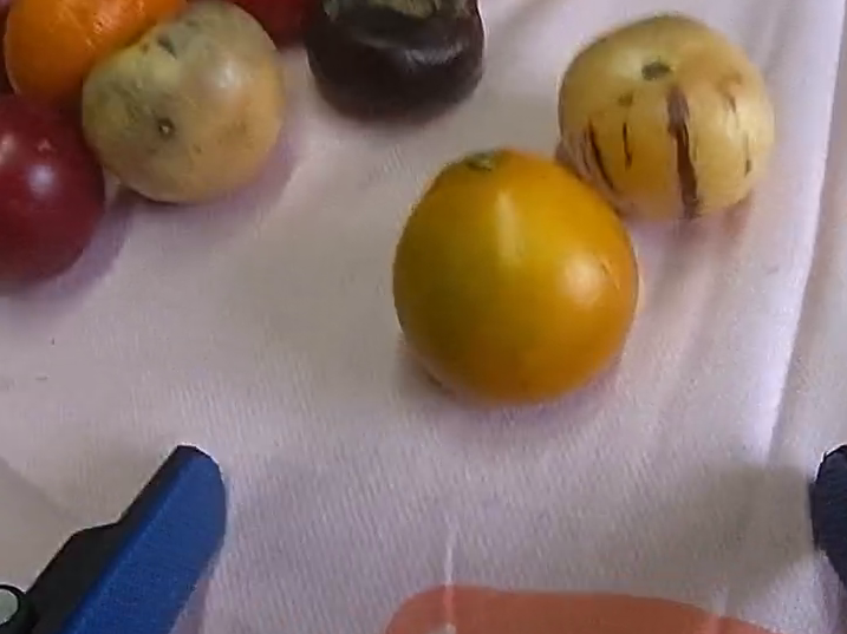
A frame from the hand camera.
**Question:** If the photo is revealed on screen with an upward wipe, which of the yellow-orange fruit near 515,275 or the striped pale fruit near 666,116 shows up first?
A) the yellow-orange fruit
B) the striped pale fruit
**Answer:** A) the yellow-orange fruit

**Question:** In this frame rotated by 180 degrees, is the yellow-orange fruit near 515,275 to the left or right of the striped pale fruit near 666,116?
A) right
B) left
**Answer:** A) right

**Question:** Which object has less sideways clearance from the picture's left border, the yellow-orange fruit near 515,275 or the striped pale fruit near 666,116?
A) the striped pale fruit
B) the yellow-orange fruit
**Answer:** B) the yellow-orange fruit

